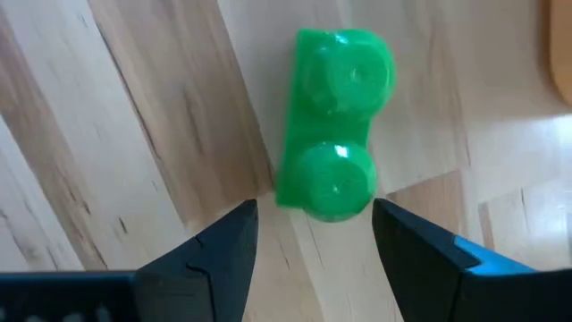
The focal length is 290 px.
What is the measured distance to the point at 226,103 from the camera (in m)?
0.12

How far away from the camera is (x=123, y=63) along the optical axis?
0.353 ft

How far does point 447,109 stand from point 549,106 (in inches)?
2.07

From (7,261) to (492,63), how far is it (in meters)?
0.22

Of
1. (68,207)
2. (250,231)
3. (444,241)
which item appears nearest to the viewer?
(444,241)

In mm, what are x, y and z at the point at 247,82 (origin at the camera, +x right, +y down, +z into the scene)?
(-17, -31, 115)

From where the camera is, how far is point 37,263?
117 mm

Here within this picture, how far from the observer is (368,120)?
10.2cm

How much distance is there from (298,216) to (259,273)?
32mm

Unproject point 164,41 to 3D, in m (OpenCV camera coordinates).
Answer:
(-0.047, -0.045, 0.108)

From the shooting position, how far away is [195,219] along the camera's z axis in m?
0.12

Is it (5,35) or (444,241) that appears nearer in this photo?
(444,241)

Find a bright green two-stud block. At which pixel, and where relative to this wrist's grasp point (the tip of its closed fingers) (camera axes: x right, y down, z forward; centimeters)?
(332, 121), offset (0.4, -3.3, -0.7)

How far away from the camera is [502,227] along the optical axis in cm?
14.5

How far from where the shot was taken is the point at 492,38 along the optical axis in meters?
0.12

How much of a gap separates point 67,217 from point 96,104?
0.05 meters

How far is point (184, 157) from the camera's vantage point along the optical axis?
0.12 meters
